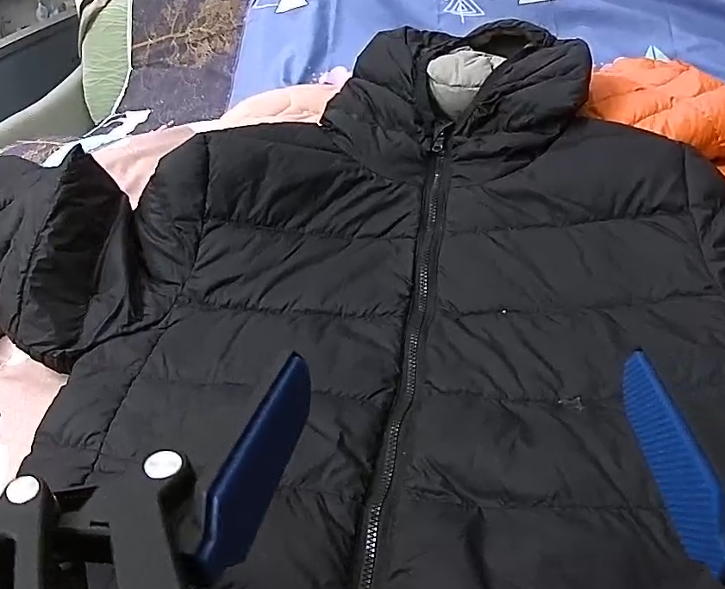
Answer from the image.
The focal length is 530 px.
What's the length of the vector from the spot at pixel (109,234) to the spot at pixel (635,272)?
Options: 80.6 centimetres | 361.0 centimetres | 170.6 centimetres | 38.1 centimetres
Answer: 38.1 centimetres
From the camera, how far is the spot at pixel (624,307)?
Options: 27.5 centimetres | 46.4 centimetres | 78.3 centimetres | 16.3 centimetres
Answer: 27.5 centimetres
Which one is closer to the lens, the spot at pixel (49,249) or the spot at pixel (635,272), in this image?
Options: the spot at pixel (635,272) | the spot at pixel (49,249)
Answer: the spot at pixel (635,272)
